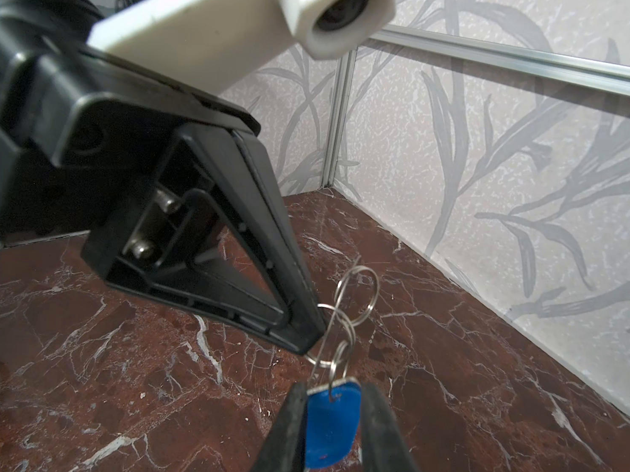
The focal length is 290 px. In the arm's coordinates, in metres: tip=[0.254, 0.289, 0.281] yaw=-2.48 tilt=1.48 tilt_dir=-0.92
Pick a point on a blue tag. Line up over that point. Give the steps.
Blue tag: pixel (333, 417)
Spot straight below the gripper: (322, 411)
Error right in the image ≈ 0.004 m
Error up in the image ≈ 0.001 m
Image right, in the arm's axes = (cos(yaw), sin(yaw)) = (cos(-2.48), sin(-2.48)) = (-0.789, -0.614)
Image up, in the arm's axes = (-sin(yaw), cos(yaw)) = (0.614, -0.789)
Move = error right × image right + error up × image up = 0.004 × (-0.789, -0.614) + 0.001 × (0.614, -0.789) = (-0.003, -0.003) m
New position = tip + move = (0.254, 0.289) + (-0.003, -0.003) = (0.251, 0.286) m
Distance to move = √((-0.003)² + (-0.003)²) = 0.004 m
Lined up before the move (within 0.02 m)? 0.004 < 0.02, so yes
